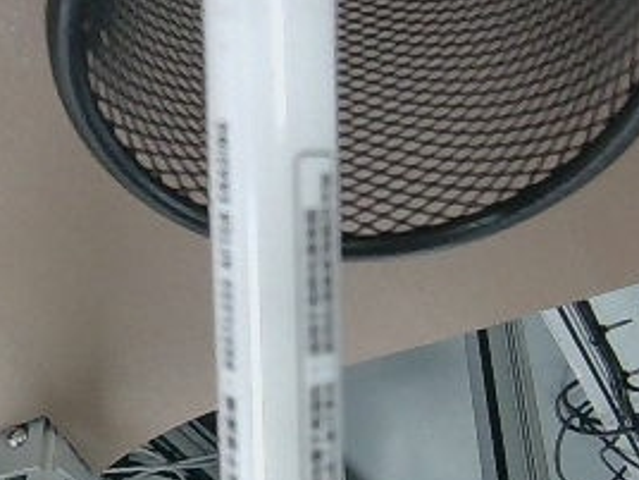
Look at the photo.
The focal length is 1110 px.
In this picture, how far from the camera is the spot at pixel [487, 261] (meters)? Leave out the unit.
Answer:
0.37
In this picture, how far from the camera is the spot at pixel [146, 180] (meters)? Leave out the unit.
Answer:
0.19
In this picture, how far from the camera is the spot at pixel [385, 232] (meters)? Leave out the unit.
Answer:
0.21
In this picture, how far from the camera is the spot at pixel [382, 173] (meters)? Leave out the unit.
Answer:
0.21
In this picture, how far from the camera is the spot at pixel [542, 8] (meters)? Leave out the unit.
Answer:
0.21
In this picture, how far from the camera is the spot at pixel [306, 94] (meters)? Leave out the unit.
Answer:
0.12
